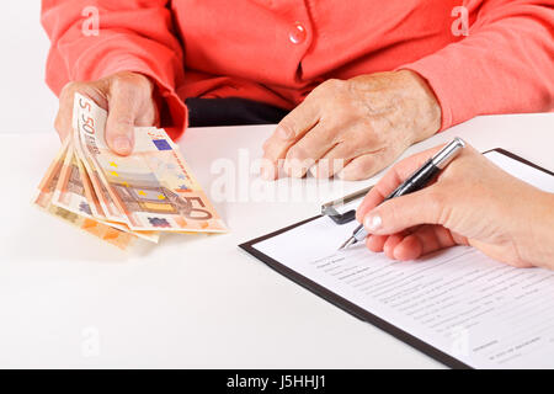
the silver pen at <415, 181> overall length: 5 in
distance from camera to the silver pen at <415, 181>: 32 in
